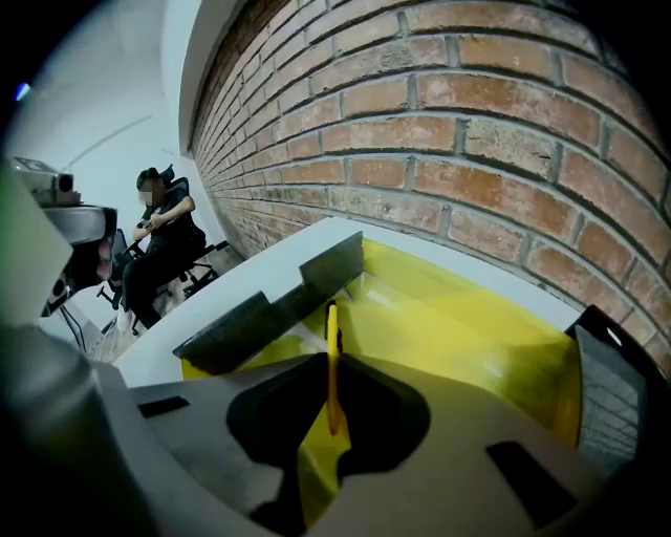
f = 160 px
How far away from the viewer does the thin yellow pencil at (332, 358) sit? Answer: 0.104 m.
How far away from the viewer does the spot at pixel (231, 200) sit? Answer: 0.877 m.
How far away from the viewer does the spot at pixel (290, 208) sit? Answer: 0.457 m.
